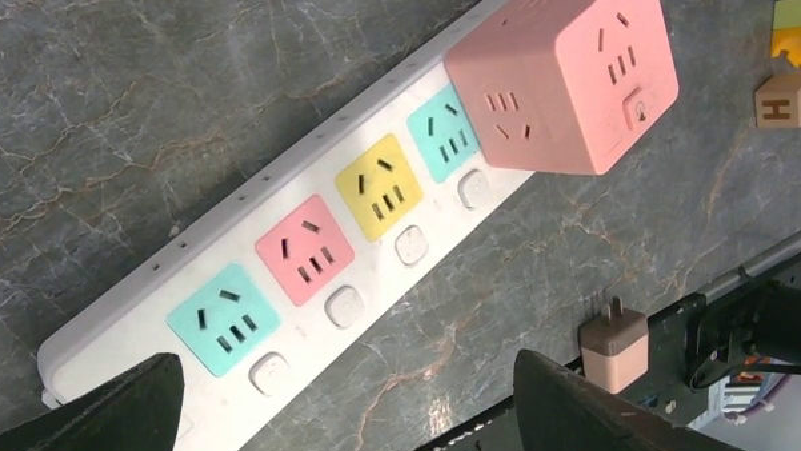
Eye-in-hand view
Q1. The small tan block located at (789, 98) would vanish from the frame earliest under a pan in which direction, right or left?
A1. left

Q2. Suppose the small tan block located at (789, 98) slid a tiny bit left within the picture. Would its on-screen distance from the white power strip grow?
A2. no

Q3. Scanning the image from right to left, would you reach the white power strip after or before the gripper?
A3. after

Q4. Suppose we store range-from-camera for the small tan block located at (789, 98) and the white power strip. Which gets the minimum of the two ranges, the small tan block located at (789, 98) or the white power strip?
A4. the white power strip

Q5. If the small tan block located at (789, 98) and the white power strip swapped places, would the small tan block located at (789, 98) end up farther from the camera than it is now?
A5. no

